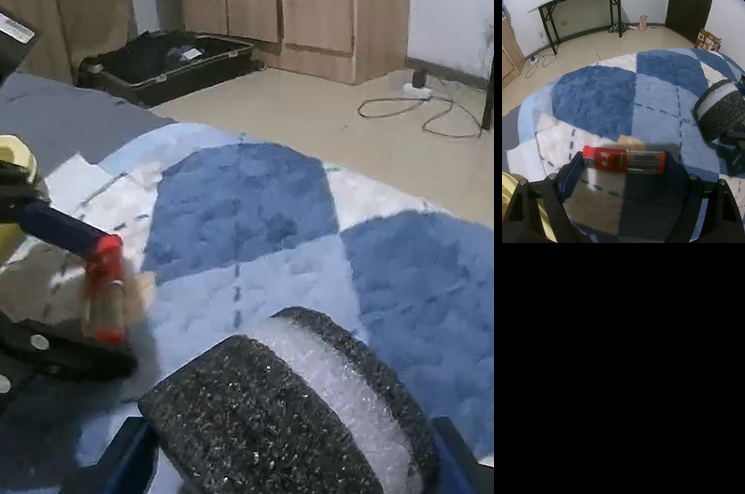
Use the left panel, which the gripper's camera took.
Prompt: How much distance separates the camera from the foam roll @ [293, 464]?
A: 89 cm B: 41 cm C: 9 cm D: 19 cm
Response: C

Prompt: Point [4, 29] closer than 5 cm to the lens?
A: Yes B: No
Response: B

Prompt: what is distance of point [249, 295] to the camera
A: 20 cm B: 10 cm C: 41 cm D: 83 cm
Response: A

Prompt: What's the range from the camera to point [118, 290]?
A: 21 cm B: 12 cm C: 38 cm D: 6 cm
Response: A

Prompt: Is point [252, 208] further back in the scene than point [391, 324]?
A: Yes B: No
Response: A

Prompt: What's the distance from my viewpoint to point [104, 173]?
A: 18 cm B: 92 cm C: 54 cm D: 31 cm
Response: D

